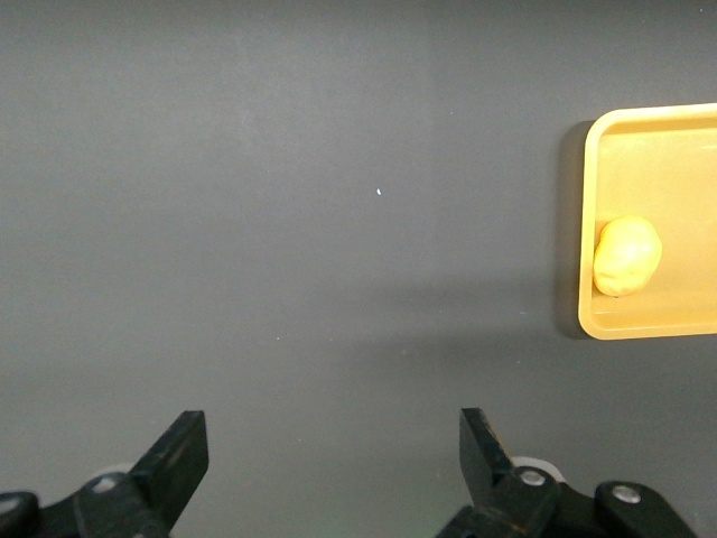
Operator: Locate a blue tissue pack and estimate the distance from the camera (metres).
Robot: This image doesn't seem to have a blue tissue pack in it.
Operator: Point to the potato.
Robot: 626,256
